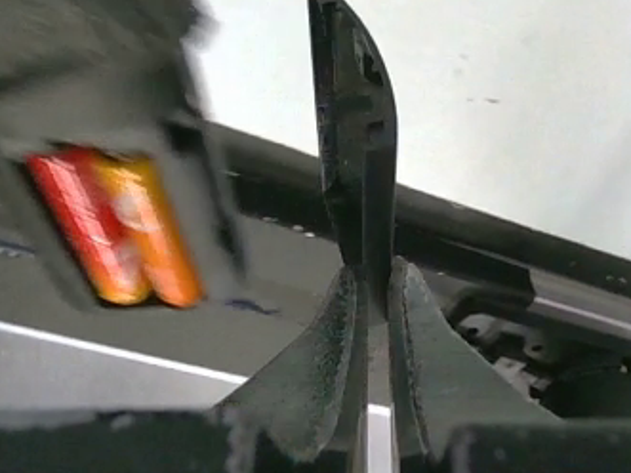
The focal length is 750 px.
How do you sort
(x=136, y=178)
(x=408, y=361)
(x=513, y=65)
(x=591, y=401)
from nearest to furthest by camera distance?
(x=408, y=361), (x=136, y=178), (x=513, y=65), (x=591, y=401)

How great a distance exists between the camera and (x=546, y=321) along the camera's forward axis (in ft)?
1.284

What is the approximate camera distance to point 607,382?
15.46 inches

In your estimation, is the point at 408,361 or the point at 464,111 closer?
the point at 408,361

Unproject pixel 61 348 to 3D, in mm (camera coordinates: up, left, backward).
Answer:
(-59, 134, -413)

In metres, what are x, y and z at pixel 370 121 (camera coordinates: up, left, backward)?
(0.022, -0.011, -0.139)

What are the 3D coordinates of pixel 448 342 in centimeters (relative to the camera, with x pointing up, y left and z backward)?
(-1.4, -1.8, -10.0)

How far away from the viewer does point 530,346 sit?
1.317ft

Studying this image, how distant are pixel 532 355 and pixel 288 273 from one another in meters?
0.147

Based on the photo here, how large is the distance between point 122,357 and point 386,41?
23.9cm

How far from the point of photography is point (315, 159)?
319 mm

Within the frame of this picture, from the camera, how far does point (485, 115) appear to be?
11.61 inches

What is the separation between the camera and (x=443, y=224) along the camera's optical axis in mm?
351

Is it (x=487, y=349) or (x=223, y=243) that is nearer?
(x=223, y=243)

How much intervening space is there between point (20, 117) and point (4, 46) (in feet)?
0.042

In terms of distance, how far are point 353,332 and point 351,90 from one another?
0.171ft

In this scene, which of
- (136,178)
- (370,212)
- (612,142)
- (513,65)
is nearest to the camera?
(136,178)

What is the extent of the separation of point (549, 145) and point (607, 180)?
0.116ft

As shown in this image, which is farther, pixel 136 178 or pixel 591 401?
pixel 591 401

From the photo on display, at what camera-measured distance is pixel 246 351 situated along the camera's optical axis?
0.410 metres

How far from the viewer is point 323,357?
9.7cm

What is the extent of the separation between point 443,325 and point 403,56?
0.187m

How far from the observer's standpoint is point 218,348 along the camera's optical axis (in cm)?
40.8
